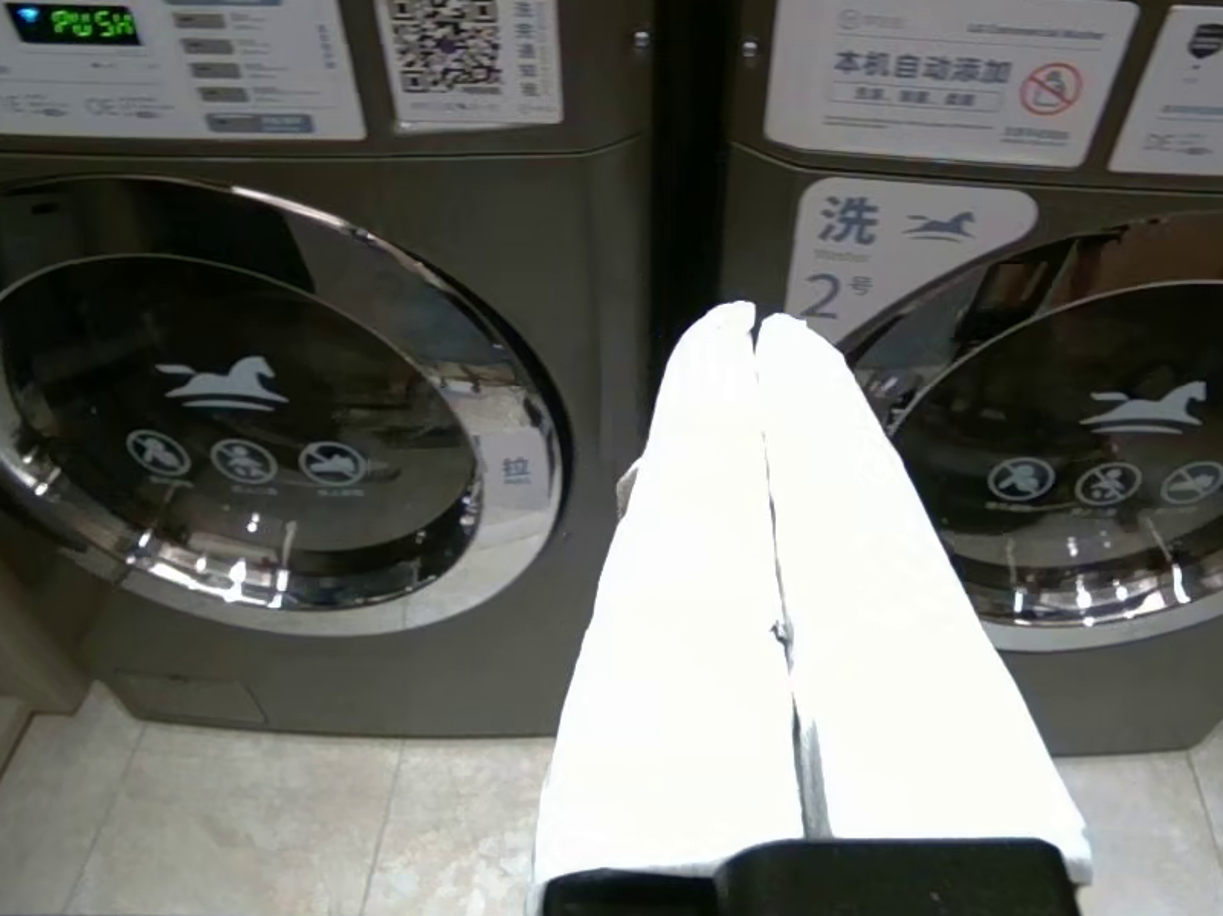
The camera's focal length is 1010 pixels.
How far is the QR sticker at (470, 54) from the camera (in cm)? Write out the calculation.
True size ≈ 10.1 cm
Opposite edges: (385, 54), (558, 54)
Size in pixels = 558 − 385 = 173 px
Depth = focal length × true size ÷ size in pixels = 1010 × 10.1 ÷ 173 = 59.0 cm
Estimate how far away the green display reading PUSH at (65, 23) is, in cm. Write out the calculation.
True size ≈ 7.1 cm
Opposite edges: (12, 23), (134, 25)
Size in pixels = √((134 − 12)² + (25 − 23)²) = 122 px
Depth = focal length × true size ÷ size in pixels = 1010 × 7.1 ÷ 122 = 58.8 cm
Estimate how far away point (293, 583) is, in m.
1.02
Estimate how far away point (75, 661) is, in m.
1.31
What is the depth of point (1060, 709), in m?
1.18
